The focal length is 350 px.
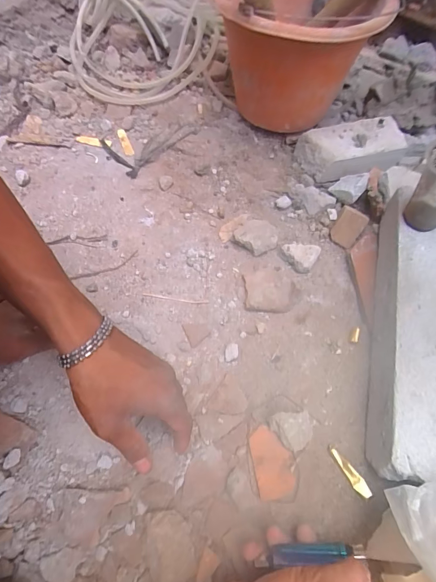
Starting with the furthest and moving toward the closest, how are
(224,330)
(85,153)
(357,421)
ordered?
(85,153) → (224,330) → (357,421)

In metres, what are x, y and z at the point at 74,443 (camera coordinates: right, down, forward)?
(-0.164, 0.174, 0.400)

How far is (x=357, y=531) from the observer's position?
35.3cm

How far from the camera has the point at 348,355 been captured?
43.7 cm

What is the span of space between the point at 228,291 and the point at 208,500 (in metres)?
0.247

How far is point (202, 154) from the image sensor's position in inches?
22.60

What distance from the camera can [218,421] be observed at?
0.404 m

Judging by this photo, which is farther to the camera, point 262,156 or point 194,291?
point 262,156

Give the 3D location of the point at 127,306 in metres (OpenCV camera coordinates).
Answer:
(-0.120, 0.021, 0.464)

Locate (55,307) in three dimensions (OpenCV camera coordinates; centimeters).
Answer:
(-12.4, 1.3, 26.7)

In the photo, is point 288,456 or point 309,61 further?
point 309,61

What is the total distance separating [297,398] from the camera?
0.412 meters

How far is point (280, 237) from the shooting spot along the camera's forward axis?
50.2 centimetres

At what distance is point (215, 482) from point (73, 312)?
0.245 meters

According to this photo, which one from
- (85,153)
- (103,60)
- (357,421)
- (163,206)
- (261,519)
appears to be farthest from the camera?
(103,60)

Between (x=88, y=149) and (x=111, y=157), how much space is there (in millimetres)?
47

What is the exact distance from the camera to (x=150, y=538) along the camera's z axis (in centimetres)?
34.4

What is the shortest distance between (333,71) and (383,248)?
0.240 m

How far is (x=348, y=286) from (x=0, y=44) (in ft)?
2.499

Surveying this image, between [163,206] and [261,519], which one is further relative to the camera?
[163,206]

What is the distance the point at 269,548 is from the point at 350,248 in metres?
0.381

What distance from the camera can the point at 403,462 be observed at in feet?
1.029

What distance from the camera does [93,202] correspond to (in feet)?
1.791
